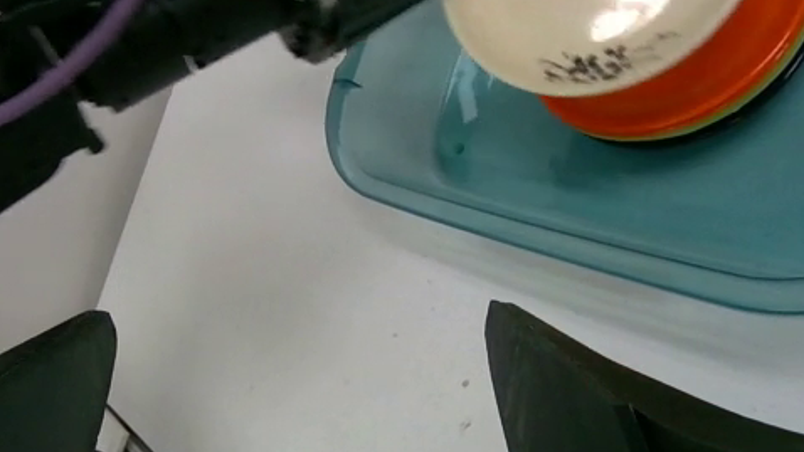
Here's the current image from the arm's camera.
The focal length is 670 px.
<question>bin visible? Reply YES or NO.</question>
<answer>YES</answer>
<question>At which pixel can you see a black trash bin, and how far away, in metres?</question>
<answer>not in the image</answer>
